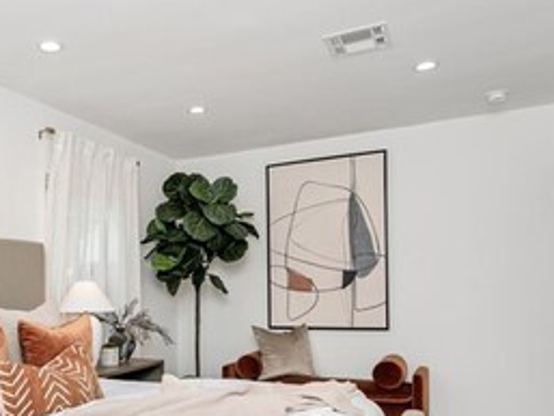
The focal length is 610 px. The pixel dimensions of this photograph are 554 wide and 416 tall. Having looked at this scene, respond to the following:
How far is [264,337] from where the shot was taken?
4.73 m

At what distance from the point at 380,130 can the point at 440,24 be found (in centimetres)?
193

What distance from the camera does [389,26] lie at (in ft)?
10.6

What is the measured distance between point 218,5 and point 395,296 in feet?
9.71

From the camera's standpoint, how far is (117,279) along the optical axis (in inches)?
174

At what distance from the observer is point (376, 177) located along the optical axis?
514 centimetres

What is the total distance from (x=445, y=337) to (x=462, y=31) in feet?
7.96

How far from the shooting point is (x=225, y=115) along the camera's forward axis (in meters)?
4.46

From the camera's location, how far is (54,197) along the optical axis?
12.4 ft

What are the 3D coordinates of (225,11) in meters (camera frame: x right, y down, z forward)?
(-0.26, -0.86, 2.89)

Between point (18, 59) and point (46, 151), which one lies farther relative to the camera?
point (46, 151)

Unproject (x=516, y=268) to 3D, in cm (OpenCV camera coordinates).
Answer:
(165, 47, 481)

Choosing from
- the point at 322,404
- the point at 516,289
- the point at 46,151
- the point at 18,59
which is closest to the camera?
the point at 322,404

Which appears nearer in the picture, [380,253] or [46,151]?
[46,151]

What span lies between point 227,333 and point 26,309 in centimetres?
240

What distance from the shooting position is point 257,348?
511cm

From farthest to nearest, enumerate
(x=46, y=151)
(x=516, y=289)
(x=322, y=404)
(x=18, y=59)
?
(x=516, y=289)
(x=46, y=151)
(x=18, y=59)
(x=322, y=404)

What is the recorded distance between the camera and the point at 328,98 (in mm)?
4239

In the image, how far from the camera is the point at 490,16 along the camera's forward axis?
322cm

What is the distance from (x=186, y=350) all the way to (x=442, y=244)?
2.34m

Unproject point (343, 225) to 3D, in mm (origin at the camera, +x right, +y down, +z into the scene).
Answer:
(495, 163, 5175)

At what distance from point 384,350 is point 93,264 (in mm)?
2392

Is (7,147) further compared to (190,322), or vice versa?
(190,322)
